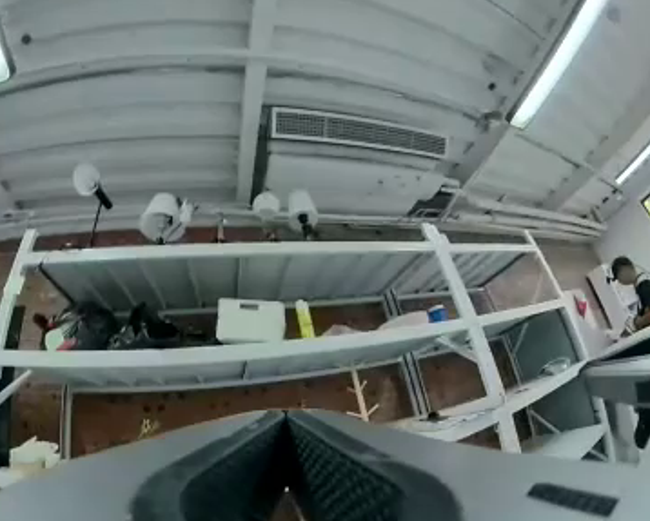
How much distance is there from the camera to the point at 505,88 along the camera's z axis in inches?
68.54

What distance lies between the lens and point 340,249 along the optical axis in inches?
46.84

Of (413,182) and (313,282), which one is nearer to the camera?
(313,282)

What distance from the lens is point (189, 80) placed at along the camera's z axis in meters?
1.28

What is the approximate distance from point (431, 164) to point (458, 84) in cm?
59.9

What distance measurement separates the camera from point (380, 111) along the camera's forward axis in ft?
5.83

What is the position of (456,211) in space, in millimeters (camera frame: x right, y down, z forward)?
(1173, -440, 2367)

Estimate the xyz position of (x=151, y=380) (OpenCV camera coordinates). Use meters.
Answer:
(-0.789, 0.554, 1.033)

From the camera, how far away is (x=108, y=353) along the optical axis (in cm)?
67.7

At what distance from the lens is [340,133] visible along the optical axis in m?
1.56

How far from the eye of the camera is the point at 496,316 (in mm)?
1277

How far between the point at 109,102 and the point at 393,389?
242.9cm

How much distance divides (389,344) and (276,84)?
1526mm

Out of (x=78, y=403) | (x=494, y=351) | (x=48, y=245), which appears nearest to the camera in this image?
(x=78, y=403)

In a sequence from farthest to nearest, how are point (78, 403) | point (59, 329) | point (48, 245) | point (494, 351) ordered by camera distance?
point (494, 351) > point (48, 245) > point (78, 403) > point (59, 329)

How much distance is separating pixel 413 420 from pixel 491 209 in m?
2.12

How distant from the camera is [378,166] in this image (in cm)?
177.4

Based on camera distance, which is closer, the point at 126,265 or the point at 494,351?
the point at 126,265

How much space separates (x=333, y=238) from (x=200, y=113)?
128.2 centimetres

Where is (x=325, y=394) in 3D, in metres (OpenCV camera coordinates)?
(0.020, 0.755, 1.441)

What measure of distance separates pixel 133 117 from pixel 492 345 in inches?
116.67

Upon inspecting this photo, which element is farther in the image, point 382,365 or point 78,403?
point 382,365

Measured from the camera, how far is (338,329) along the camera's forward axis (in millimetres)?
1116
